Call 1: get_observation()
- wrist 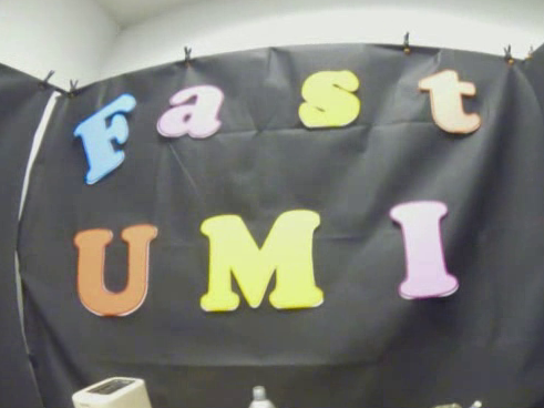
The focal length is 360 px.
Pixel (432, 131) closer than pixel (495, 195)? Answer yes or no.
no

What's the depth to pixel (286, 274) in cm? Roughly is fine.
101

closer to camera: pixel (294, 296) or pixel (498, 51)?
pixel (294, 296)

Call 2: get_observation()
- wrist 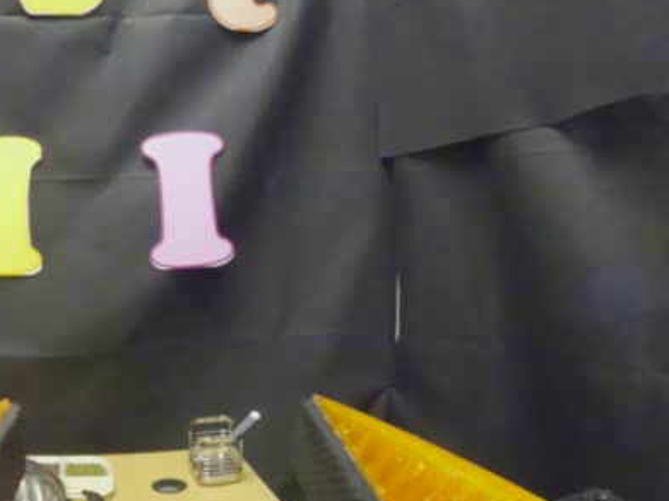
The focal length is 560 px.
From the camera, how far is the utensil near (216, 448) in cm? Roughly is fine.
79

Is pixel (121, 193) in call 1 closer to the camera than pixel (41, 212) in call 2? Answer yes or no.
no

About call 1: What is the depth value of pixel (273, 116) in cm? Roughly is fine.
123

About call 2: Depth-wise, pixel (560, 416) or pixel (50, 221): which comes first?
pixel (560, 416)

